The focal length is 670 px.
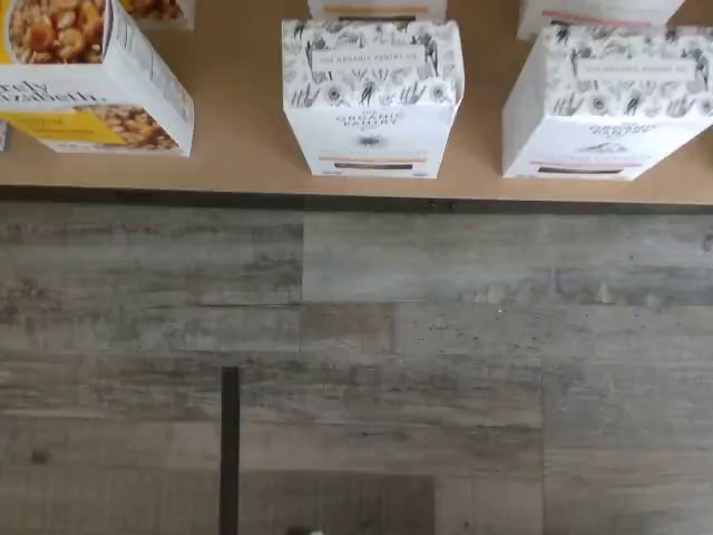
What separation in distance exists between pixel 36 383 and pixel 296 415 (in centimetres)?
27.5

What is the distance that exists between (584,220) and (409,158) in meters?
0.232

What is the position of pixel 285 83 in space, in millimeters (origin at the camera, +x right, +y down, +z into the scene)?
(-55, -135, 464)

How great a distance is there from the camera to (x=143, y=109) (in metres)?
0.528

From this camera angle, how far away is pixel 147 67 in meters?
0.524

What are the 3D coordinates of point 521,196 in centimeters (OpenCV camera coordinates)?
(14.8, -7.8, 63.6)

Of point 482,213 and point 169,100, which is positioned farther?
point 482,213

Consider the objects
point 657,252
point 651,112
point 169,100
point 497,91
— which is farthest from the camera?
point 657,252

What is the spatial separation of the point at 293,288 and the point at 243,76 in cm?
21.7

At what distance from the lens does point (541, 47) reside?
0.470m

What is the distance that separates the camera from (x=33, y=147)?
0.657 meters

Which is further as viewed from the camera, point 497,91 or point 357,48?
point 497,91

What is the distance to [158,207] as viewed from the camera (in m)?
0.722

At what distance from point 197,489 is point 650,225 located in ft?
1.759

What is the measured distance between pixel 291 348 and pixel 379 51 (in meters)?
0.341

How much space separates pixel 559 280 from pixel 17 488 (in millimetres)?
599

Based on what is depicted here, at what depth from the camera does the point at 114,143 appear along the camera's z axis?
2.002 ft

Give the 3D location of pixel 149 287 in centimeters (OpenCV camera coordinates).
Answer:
(-22.8, 0.8, 71.2)

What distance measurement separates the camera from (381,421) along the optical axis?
0.685 metres

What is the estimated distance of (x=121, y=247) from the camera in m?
0.719

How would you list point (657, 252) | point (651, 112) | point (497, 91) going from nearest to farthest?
point (651, 112)
point (497, 91)
point (657, 252)

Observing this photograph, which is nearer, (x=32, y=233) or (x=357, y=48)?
(x=357, y=48)

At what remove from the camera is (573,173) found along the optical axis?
60.2 cm
